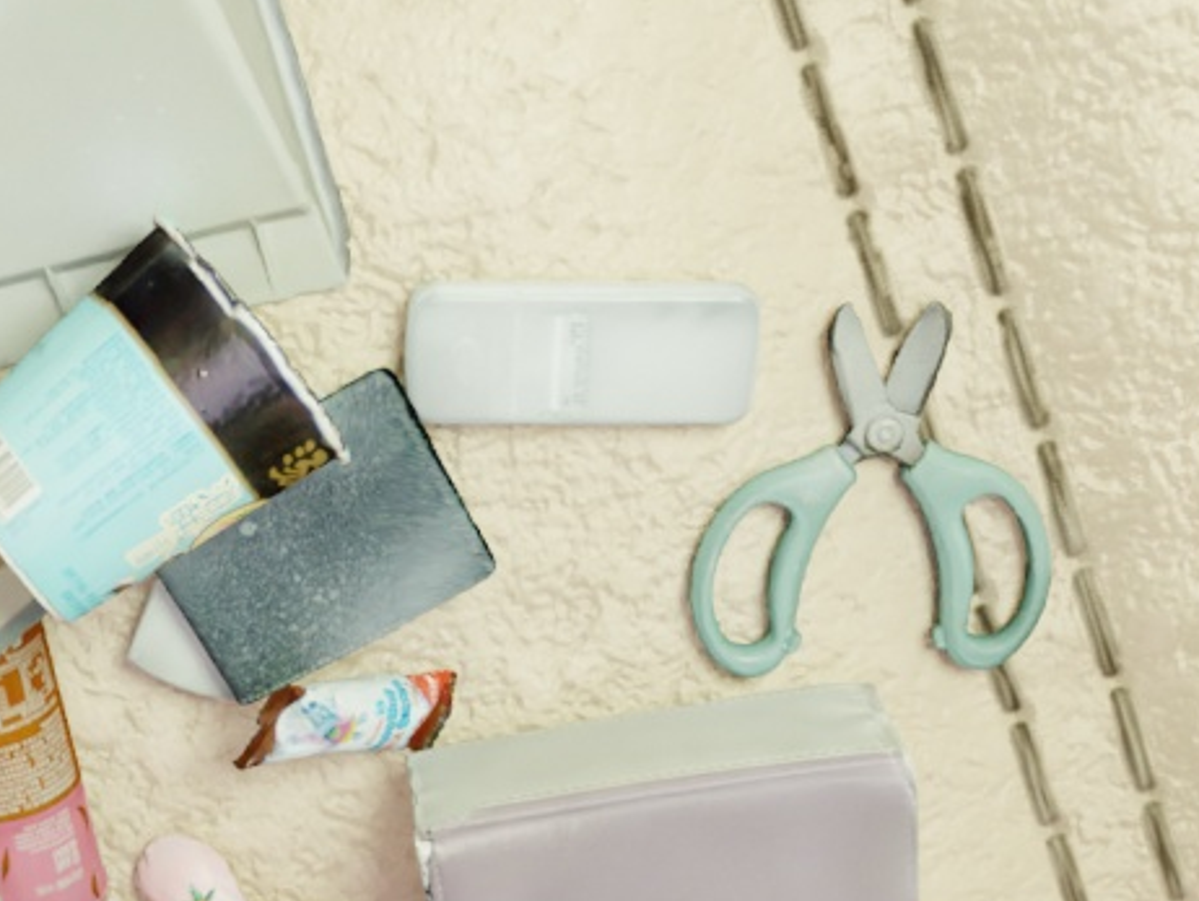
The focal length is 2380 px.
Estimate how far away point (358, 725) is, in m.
0.94
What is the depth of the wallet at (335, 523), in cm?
92.6
